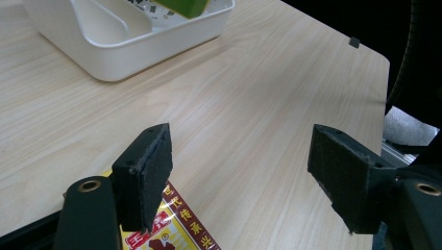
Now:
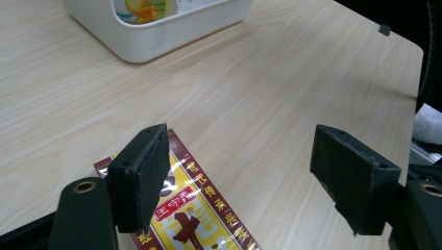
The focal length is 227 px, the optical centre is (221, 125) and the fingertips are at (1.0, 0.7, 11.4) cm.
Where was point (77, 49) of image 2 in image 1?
[48, 69]
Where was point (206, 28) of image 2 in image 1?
[183, 44]
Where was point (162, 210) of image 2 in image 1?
[135, 239]
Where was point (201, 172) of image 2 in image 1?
[177, 195]
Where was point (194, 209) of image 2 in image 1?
[169, 235]
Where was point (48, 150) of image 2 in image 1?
[14, 179]
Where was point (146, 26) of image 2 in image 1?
[120, 45]
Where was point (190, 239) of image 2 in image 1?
out of view
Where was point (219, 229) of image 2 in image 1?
out of view
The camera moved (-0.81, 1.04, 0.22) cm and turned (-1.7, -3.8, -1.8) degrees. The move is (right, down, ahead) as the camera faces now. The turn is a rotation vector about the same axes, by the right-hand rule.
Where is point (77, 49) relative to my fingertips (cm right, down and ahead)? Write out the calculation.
Same point in image 1: (48, 69)
Lens distortion: small
Without the rotation = (48, 69) rotated by (1.7, 3.8, 1.8) degrees = (71, 60)
Shift in y = 60 − 49 = 11 px
Pixels from centre = 60 − 125 = -65 px
Depth = (focal length × move down − pixels from centre × move ahead) ÷ shift = (227 × 1.04 − (-65) × 0.22) ÷ 11 = (236.08 − (-14.3)) ÷ 11 = 250.38 ÷ 11 = 22.8 cm
Right of the camera = (x − centre x) × depth ÷ focal length = (77 − 221) × 22.8 ÷ 227 = -14.5 cm
Down from the camera = (y − centre y) × depth ÷ focal length = (49 − 125) × 22.8 ÷ 227 = -7.6 cm
From the fingertips = (right, down, depth) − fingertips = (-14.5, -7.6, 22.8) − (1.0, 0.7, 11.4) = (-15.5, -8.3, 11.4) cm
Between the fingers? no
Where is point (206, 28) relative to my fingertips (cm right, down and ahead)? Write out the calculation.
Same point in image 1: (183, 44)
Lens distortion: small
Without the rotation = (183, 44) rotated by (1.7, 3.8, 1.8) degrees = (201, 36)
Shift in y = 36 − 28 = 8 px, too small to triangulate
Depth ≈ 28.3 cm
Right of the camera = (x − centre x) × depth ÷ focal length = (206 − 221) × 28.3 ÷ 227 = -1.9 cm
Down from the camera = (y − centre y) × depth ÷ focal length = (28 − 125) × 28.3 ÷ 227 = -12.1 cm
From the fingertips = (right, down, depth) − fingertips = (-1.9, -12.1, 28.3) − (1.0, 0.7, 11.4) = (-2.9, -12.8, 16.9) cm
Between the fingers? no
